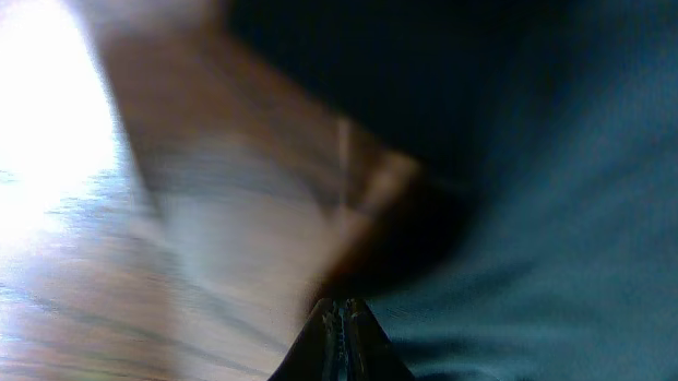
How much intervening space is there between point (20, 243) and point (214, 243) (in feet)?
0.150

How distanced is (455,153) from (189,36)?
8.3 centimetres

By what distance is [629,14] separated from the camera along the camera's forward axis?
0.341ft

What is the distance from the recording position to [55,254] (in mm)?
92

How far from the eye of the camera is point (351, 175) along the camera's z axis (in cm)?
10.7

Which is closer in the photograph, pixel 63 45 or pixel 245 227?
pixel 63 45

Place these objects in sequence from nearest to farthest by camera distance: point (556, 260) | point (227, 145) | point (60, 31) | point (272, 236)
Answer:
point (60, 31) → point (227, 145) → point (272, 236) → point (556, 260)

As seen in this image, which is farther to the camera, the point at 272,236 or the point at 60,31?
the point at 272,236

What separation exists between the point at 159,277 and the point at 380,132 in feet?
0.258

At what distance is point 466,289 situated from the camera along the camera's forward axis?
157 millimetres

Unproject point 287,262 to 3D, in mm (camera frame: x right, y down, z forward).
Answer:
(-17, 24, 120)

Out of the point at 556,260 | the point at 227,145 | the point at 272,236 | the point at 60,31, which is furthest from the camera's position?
the point at 556,260

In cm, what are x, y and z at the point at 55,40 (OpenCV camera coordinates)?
(-5.5, -2.9, 6.9)

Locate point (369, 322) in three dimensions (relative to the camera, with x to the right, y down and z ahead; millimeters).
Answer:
(7, 29, 79)

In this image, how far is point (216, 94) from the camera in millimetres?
84

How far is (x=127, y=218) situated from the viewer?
0.093 m

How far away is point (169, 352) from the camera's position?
124 millimetres

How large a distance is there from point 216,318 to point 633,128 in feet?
0.541

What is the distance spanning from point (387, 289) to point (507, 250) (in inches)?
2.14

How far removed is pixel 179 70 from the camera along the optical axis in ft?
0.258

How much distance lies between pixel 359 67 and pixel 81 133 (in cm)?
6.7

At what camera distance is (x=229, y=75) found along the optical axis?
0.270 feet

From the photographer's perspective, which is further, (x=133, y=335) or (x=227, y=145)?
(x=133, y=335)
